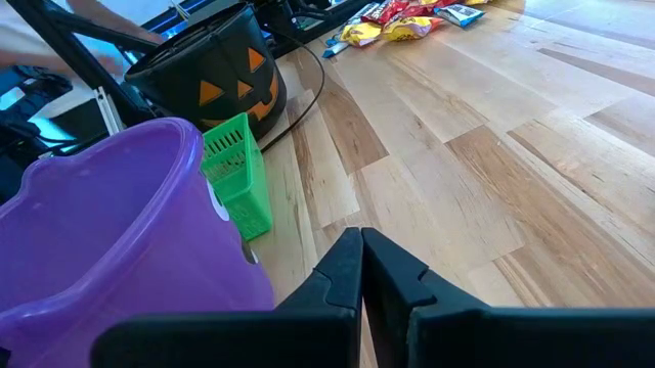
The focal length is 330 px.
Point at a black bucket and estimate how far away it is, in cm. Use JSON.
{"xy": [208, 76], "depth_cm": 35.6}
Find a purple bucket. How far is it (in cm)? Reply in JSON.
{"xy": [121, 239], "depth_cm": 11.6}
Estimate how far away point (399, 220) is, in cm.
24.9
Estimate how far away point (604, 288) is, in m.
0.164
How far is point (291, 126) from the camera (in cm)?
42.2
